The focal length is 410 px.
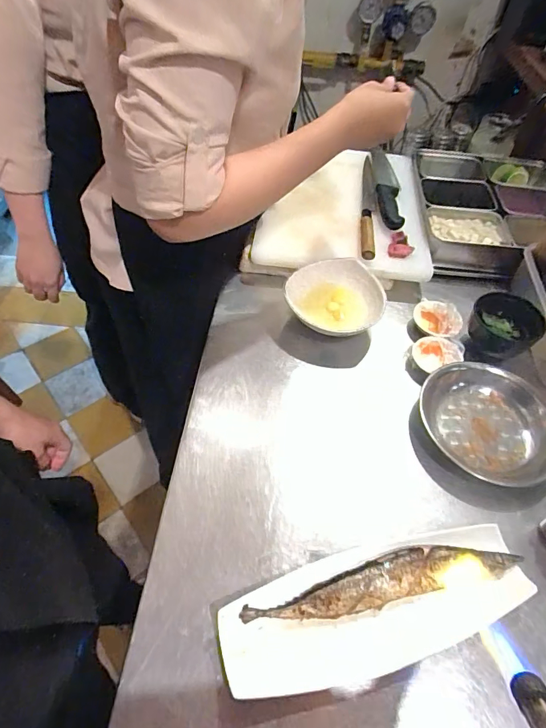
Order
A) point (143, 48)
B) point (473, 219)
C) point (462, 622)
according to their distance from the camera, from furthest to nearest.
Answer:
point (473, 219)
point (462, 622)
point (143, 48)

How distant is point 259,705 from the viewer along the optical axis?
1.170ft

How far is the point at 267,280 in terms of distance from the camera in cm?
69.9

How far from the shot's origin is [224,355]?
1.912 ft

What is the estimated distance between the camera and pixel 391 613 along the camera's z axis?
39.9 cm

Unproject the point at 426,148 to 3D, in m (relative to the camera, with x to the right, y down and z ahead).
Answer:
(0.323, -0.455, 0.871)

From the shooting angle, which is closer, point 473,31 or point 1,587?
point 1,587

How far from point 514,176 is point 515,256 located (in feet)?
0.898

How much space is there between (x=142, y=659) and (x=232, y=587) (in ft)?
0.323

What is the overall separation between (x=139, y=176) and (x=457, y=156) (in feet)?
2.375

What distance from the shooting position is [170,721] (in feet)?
1.150

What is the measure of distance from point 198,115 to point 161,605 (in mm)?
460

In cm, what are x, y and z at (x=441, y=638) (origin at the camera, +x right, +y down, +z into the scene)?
(15.7, 25.5, 38.3)

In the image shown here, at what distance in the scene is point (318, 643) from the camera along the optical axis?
37.9cm

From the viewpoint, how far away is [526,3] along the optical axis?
1.005 meters

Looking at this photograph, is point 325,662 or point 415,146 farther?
point 415,146

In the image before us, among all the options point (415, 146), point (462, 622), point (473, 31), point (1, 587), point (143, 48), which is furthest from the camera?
point (473, 31)

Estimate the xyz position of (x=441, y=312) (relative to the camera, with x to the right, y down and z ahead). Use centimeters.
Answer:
(25.9, -7.9, 63.3)

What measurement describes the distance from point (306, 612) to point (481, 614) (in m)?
0.166

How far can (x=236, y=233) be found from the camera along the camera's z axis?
0.680 meters

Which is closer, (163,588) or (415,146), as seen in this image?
(163,588)

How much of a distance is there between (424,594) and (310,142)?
0.497 meters

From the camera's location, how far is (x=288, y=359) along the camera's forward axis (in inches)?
23.35
